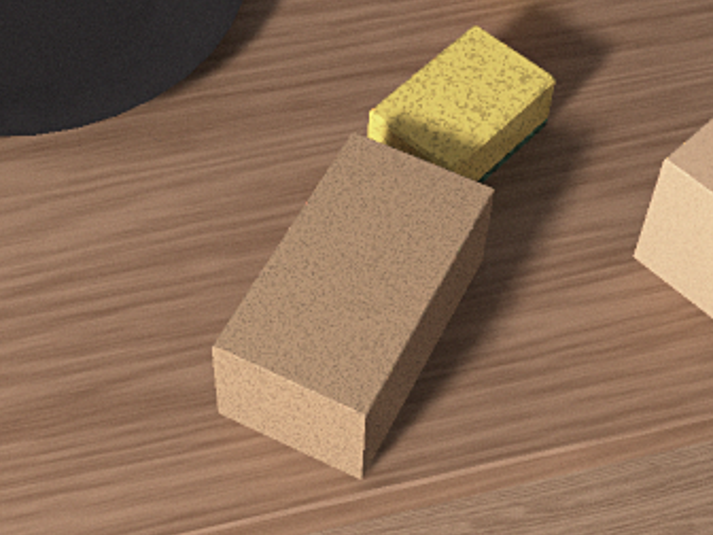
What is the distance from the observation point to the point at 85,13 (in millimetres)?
860

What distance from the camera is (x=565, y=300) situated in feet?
2.502

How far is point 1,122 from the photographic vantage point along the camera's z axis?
0.794m

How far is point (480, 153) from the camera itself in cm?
77.4

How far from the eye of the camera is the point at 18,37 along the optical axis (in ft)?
2.784

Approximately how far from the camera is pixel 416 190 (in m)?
0.721

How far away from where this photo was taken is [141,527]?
68.6cm

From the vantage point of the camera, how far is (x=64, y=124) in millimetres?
788

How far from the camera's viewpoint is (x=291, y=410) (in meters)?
0.680
